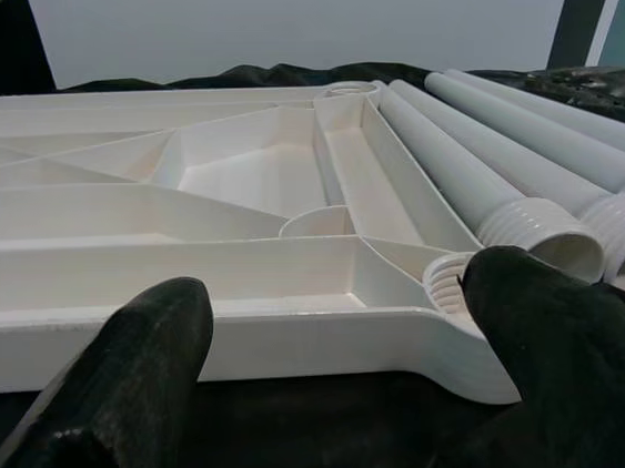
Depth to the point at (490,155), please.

The depth is 27.4cm.

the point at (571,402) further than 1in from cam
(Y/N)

Y

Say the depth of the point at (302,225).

20.5cm, roughly.

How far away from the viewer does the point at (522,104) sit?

Roughly 35.6cm.

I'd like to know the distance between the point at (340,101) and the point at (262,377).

Somewhere around 27.4cm.

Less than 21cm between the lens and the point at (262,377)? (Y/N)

Y

